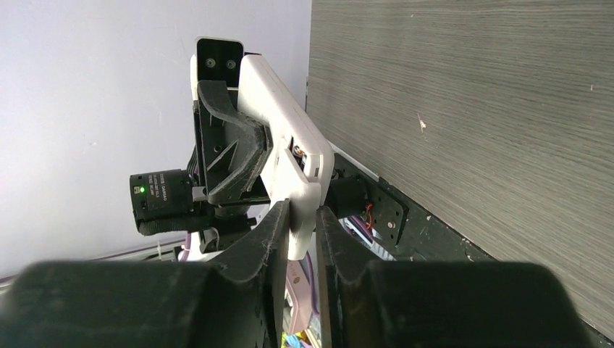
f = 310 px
Comparing the spot at pixel (x=342, y=137) with the spot at pixel (x=567, y=236), the object at greater depth is the spot at pixel (x=342, y=137).
The distance between the lens and the spot at pixel (x=56, y=101) is 0.537m.
Of the spot at pixel (x=64, y=37) and the spot at pixel (x=177, y=133), the one nearer the lens is the spot at pixel (x=64, y=37).
The distance from the spot at pixel (x=509, y=86) to the spot at pixel (x=64, y=37) is 0.636m.
Of the spot at pixel (x=104, y=164) and the spot at pixel (x=509, y=86), nearest the camera position is the spot at pixel (x=509, y=86).
A string stretched from the spot at pixel (x=567, y=236) to the spot at pixel (x=342, y=137) would measure 0.355m.
